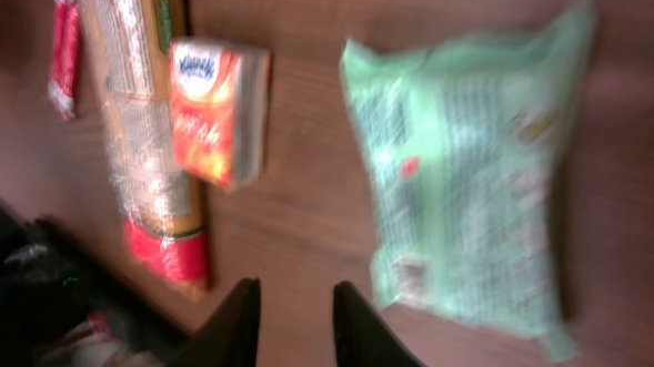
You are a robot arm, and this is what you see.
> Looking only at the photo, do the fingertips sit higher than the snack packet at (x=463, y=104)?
No.
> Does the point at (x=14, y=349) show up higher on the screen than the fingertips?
No.
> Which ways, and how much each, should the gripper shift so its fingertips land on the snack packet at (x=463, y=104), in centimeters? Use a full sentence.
Reaching the snack packet at (x=463, y=104) means the fingers travel 6 centimetres right, 4 centimetres up and 5 centimetres forward.
